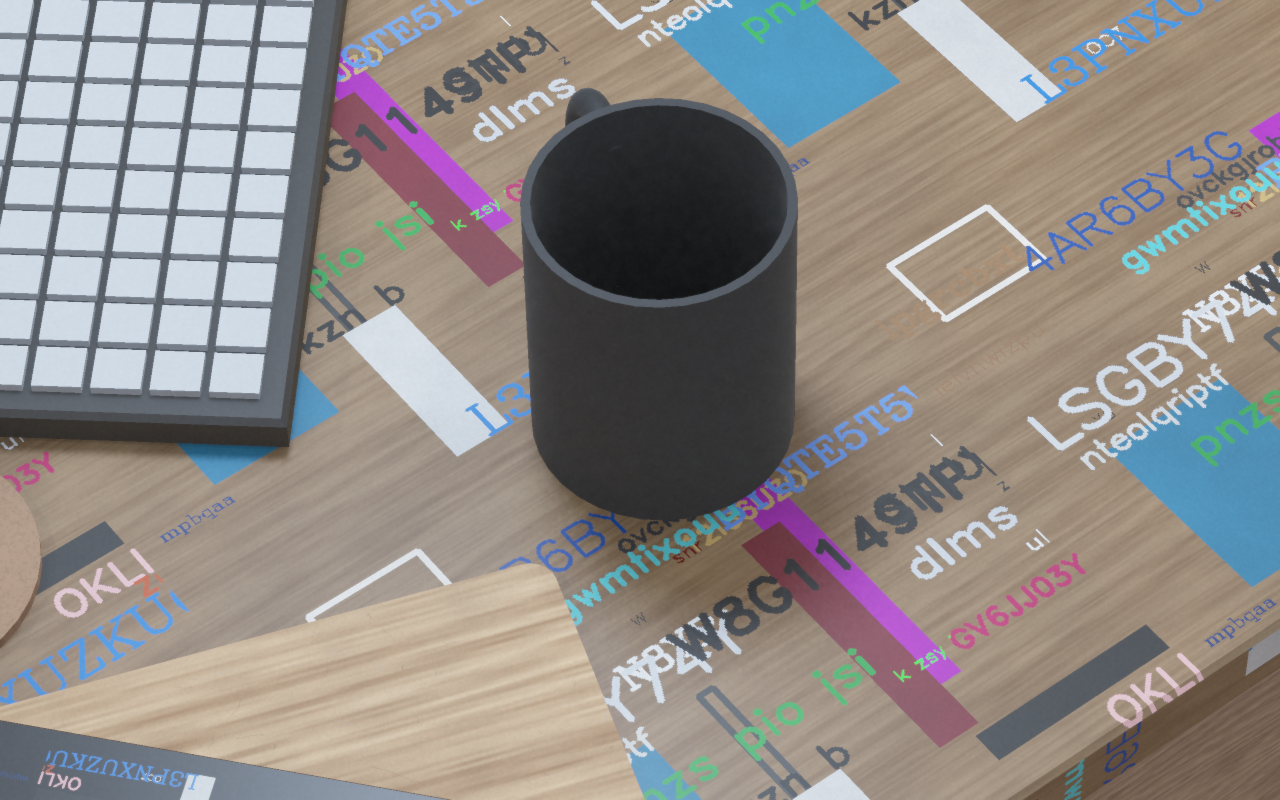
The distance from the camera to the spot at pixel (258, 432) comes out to 1.56 m.
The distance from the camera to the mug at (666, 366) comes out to 1.49 m.
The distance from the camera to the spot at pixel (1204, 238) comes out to 1.62 m.
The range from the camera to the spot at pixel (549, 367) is 1.52 m.
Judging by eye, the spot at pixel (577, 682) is 1.51 m from the camera.
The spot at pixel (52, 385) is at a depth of 1.57 m.
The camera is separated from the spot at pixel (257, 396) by 1.56 m.
